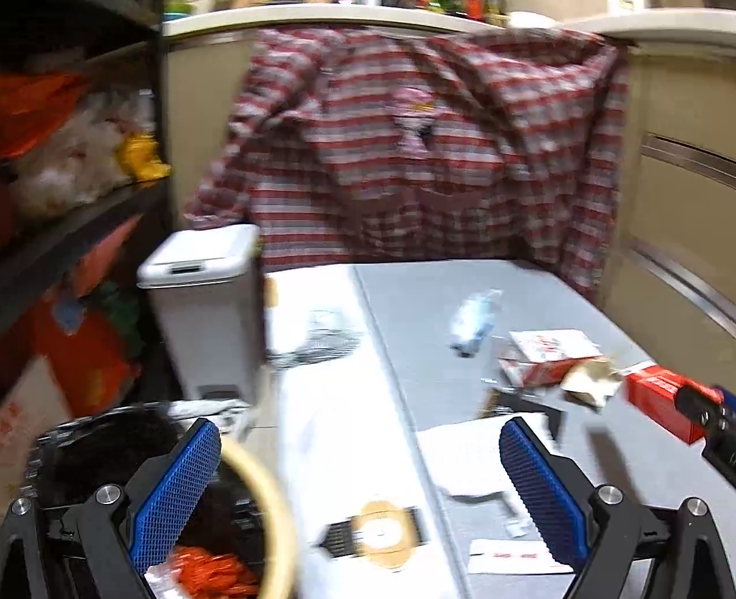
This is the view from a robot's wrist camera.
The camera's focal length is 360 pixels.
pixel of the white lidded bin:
203,302
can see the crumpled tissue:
Yes.
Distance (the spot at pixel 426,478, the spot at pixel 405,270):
0.407 m.
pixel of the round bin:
268,528
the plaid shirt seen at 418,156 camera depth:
0.680 m.
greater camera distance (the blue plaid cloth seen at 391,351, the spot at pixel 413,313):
Can't see any blue plaid cloth.
